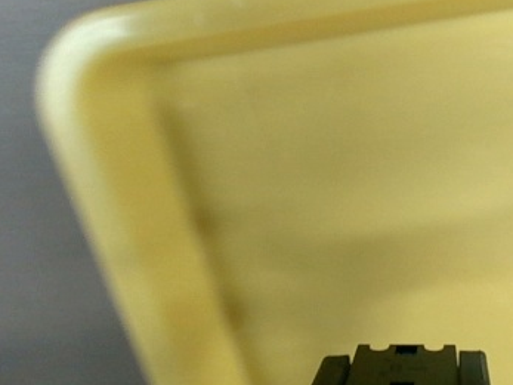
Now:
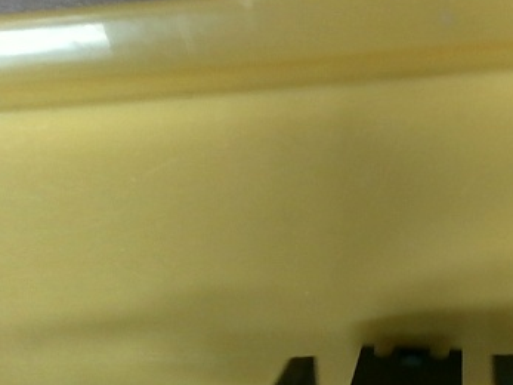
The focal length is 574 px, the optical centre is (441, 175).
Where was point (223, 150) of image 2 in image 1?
[480, 54]
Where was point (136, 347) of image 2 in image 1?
[402, 211]
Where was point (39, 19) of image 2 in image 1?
out of view
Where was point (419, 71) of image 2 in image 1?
out of view
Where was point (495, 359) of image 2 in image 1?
on the gripper
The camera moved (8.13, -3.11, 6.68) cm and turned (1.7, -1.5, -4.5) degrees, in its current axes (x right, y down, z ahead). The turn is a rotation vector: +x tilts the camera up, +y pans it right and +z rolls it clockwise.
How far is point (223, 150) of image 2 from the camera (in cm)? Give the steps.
Same point in image 1: (480, 54)
Lens distortion: small
Corrected for the turn = (480, 54) rotated by (-1.7, 1.5, 4.5) degrees = (504, 75)
Shift in x = 504 - 223 = 281 px
Pixels from centre = 504 - 441 = 63 px
Depth = (focal length * move right - pixels from centre * move ahead) / shift = (574 * 8.13 - 63 * 6.68) / 281 = (4666.62 - 420.84) / 281 = 4245.78 / 281 = 15.1 cm
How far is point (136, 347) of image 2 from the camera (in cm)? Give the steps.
Same point in image 1: (402, 211)
Lens distortion: small
Corrected for the turn = (402, 211) rotated by (-1.7, 1.5, 4.5) degrees = (414, 225)
Shift in x = 414 - 136 = 278 px
Pixels from centre = 414 - 441 = -27 px
Depth = (focal length * move right - pixels from centre * move ahead) / shift = (574 * 8.13 - (-27) * 6.68) / 278 = (4666.62 - (-180.36)) / 278 = 4846.98 / 278 = 17.4 cm
